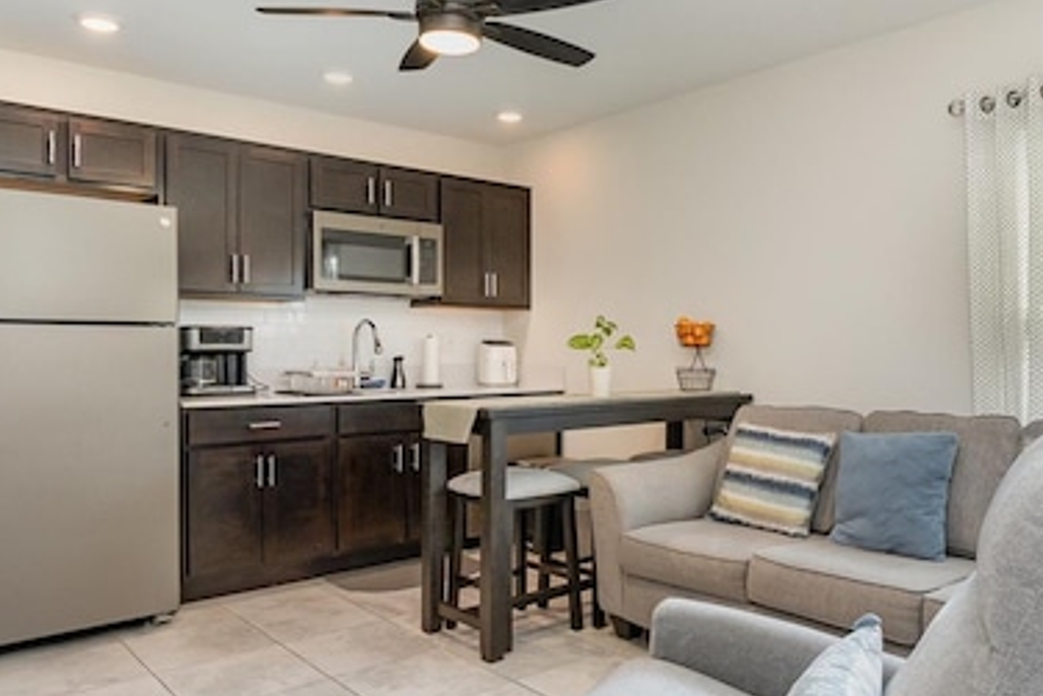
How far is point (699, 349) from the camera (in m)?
4.34
